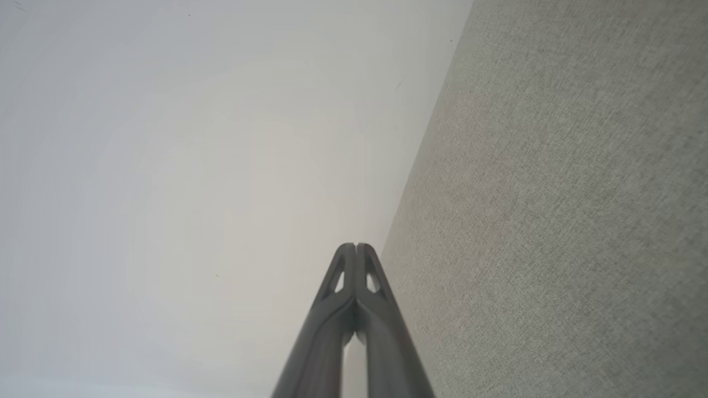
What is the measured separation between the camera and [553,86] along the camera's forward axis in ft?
0.58

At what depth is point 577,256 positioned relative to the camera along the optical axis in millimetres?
149

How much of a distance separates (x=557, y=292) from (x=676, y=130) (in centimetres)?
8.8

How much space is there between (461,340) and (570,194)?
134 mm

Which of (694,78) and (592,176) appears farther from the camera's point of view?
(592,176)

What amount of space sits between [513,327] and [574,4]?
19.1cm

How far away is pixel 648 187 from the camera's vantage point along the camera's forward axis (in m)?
0.12

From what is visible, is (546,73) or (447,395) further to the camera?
(447,395)

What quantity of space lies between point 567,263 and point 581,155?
55mm

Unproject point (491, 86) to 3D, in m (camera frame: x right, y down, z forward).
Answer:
(0.108, -0.089, 0.242)

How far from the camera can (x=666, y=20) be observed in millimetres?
120

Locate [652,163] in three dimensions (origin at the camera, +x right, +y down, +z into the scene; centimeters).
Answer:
(12.1, -1.4, 12.1)

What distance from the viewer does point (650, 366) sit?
0.375 feet

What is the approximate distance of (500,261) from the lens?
0.20 m

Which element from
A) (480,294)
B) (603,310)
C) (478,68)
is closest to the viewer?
(603,310)

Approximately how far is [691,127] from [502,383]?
163 millimetres

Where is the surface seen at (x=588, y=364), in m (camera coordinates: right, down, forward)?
(0.107, 0.076, 0.138)

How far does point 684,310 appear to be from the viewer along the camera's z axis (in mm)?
106

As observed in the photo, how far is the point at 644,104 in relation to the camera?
12.7 centimetres

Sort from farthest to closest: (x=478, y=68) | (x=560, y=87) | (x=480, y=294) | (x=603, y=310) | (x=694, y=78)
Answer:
(x=478, y=68) → (x=480, y=294) → (x=560, y=87) → (x=603, y=310) → (x=694, y=78)

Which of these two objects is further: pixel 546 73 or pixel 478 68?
pixel 478 68

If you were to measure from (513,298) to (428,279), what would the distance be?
113mm

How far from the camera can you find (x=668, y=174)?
11.5 cm
